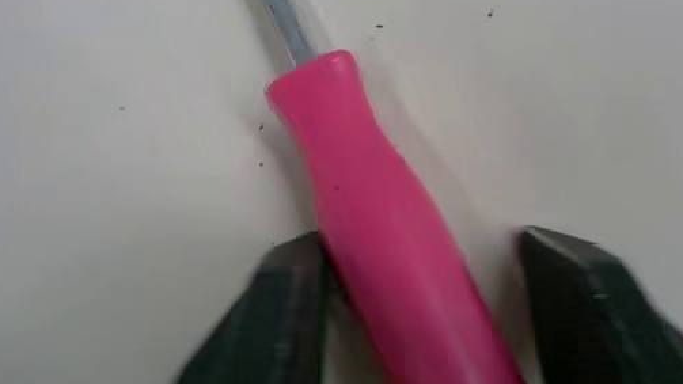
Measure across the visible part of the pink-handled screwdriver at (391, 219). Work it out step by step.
True size ~ 2.1 cm
Opposite edges: (327, 248), (431, 201)
Size in pixels = sqrt((431 - 327)**2 + (248 - 201)**2) = 114 px
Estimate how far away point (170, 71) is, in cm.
11.3
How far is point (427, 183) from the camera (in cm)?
9.9
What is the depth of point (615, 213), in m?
0.097
